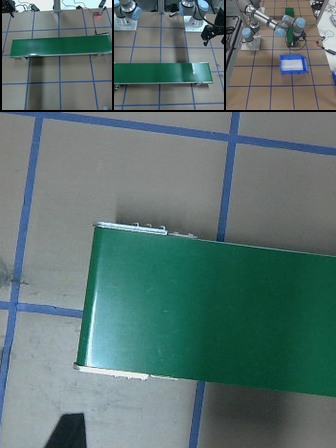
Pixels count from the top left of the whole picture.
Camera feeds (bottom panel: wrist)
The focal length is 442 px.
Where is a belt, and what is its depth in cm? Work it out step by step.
Pixel: (276, 322)
Edge pixels: (280, 390), (299, 252)
Apparent size = sqrt((299 - 280)**2 + (390 - 252)**2) = 139 px
Physical size ~ 14.8 cm
Distance from the camera = focal length * physical size / apparent size = 442 * 14.8 / 139 = 47.1 cm
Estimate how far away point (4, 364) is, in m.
0.54
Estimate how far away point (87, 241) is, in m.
0.54
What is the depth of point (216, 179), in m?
0.55
